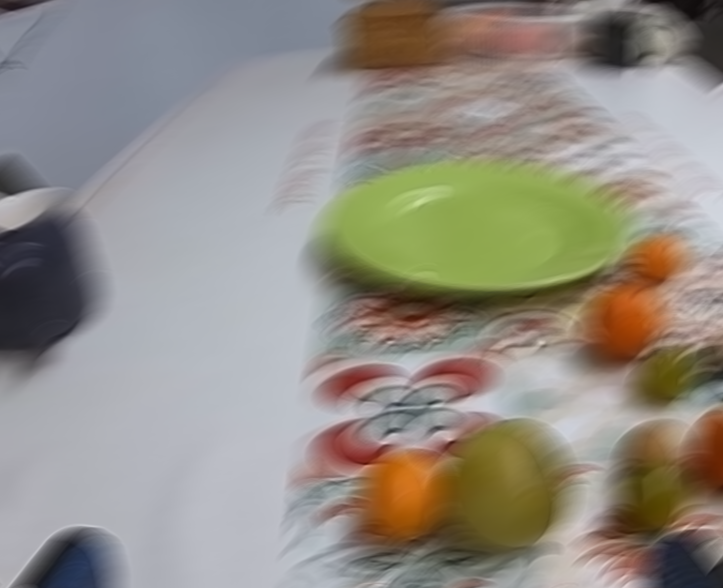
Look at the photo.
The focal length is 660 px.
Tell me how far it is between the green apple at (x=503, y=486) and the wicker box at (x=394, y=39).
Roughly 94.5 cm
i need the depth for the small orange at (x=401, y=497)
Roughly 23.9 cm
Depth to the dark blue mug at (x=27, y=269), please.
Roughly 35.7 cm
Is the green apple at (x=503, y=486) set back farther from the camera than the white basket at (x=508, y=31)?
Nope
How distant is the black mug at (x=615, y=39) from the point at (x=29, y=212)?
Roughly 93.4 cm
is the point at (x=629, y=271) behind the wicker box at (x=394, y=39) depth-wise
Nope
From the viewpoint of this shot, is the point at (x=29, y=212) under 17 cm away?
Nope
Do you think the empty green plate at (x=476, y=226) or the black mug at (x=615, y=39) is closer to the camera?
The empty green plate
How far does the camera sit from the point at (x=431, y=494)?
Roughly 24.2 cm
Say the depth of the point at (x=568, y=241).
Roughly 45.0 cm
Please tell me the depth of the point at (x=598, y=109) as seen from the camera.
Roughly 79.1 cm
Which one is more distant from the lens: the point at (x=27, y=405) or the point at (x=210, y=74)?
The point at (x=210, y=74)
